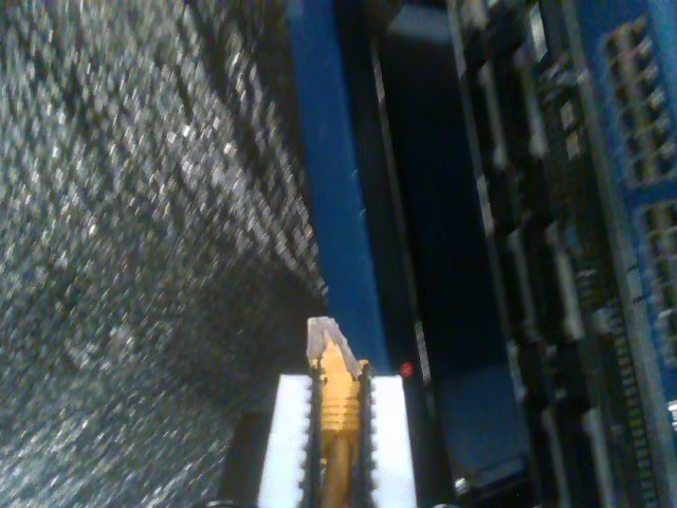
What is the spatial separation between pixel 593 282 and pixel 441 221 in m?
0.194

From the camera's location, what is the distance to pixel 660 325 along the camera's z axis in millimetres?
343

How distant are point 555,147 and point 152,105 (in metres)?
0.242

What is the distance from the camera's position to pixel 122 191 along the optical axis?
380 millimetres

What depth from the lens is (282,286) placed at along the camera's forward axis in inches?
17.12

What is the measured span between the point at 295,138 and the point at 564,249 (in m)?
0.196

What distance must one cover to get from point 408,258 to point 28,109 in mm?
289

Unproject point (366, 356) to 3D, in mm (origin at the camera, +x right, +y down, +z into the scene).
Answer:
(16, 85, 526)

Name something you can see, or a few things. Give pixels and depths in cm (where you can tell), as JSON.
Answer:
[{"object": "orange-yellow cable", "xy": [336, 424]}, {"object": "equipment rack", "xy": [497, 266], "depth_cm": 41.4}]

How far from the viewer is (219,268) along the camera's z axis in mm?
410

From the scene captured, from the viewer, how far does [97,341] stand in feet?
1.186

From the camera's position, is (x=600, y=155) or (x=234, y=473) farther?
(x=600, y=155)

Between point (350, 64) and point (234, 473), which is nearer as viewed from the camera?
point (234, 473)

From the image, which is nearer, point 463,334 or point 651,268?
point 651,268

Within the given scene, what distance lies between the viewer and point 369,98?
1.756ft

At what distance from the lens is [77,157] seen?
0.367 m

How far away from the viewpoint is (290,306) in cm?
43.6

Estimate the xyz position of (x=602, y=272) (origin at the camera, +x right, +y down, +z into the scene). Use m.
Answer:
(0.142, 0.011, 0.359)
